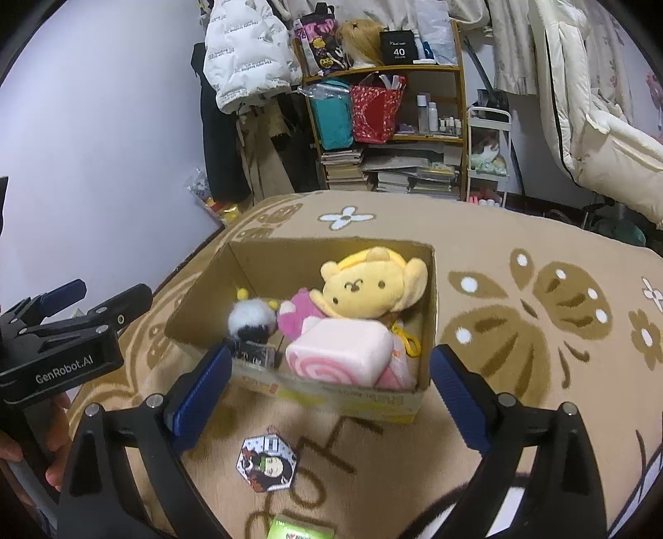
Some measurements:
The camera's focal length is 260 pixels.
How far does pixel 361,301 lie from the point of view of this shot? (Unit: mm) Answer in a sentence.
Pixel 361,301 sits 234 millimetres from the camera.
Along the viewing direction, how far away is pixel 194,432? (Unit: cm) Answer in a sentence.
The z-distance from the camera to pixel 194,432 is 6.5 centimetres.
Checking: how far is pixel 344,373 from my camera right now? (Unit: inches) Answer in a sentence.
Pixel 344,373 is at a depth of 6.9 inches.
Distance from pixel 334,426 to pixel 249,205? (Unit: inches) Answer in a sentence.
The 3D distance between pixel 249,205 and pixel 334,426 comes to 46.6 inches.
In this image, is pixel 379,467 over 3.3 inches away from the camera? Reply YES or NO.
YES.
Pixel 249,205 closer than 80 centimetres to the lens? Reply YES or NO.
NO.
